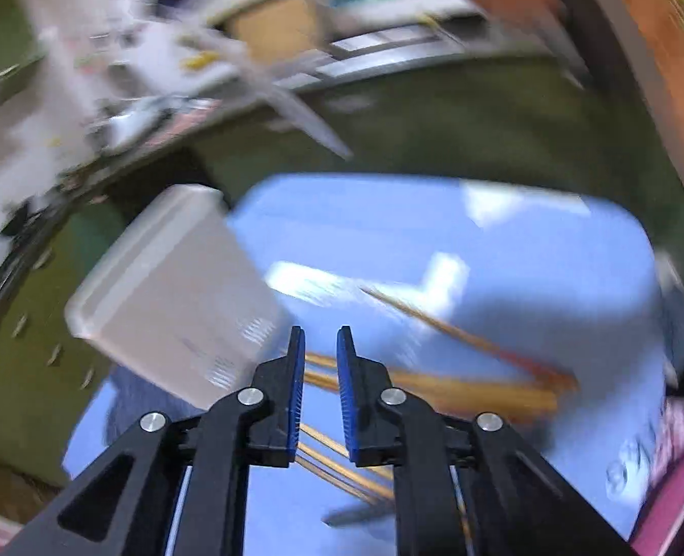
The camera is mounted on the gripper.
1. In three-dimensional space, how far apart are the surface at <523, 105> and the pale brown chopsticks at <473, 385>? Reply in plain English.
A string stretched from the surface at <523, 105> to the pale brown chopsticks at <473, 385> would measure 70.6 cm.
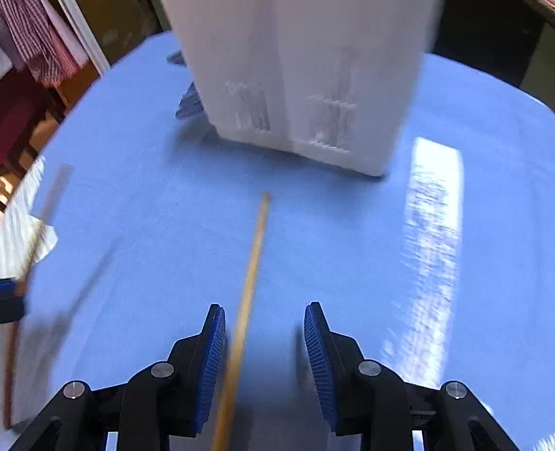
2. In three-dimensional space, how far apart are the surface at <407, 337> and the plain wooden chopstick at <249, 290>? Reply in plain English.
A string stretched from the surface at <407, 337> to the plain wooden chopstick at <249, 290> would measure 9.8 cm.
